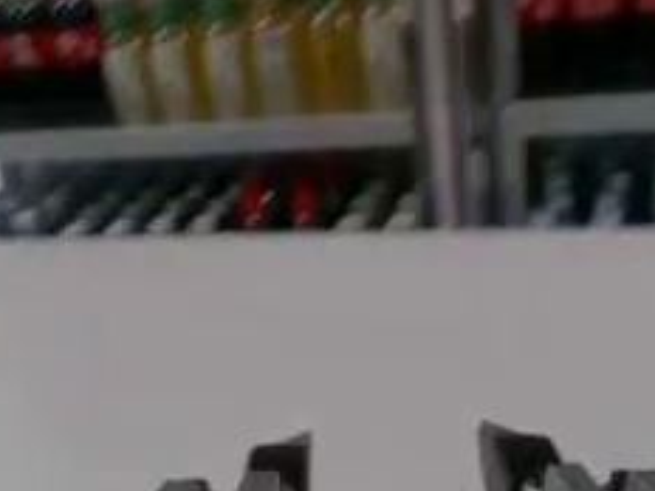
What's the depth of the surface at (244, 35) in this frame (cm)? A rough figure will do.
It's 121 centimetres away.

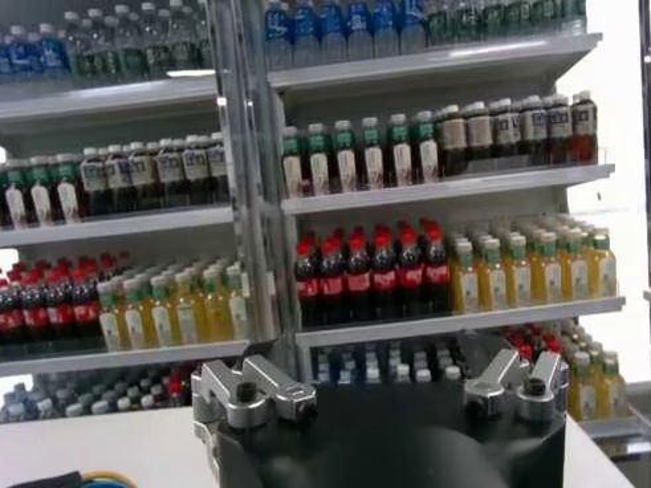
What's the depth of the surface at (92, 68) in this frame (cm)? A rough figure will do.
It's 126 centimetres away.

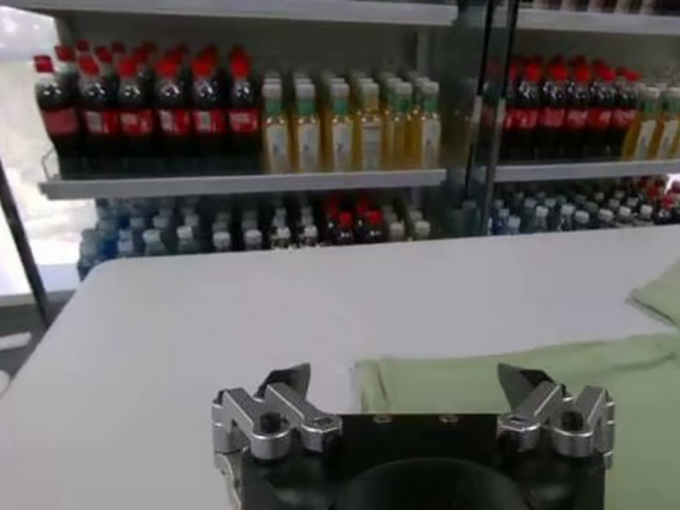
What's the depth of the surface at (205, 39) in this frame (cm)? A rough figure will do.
It's 120 centimetres away.

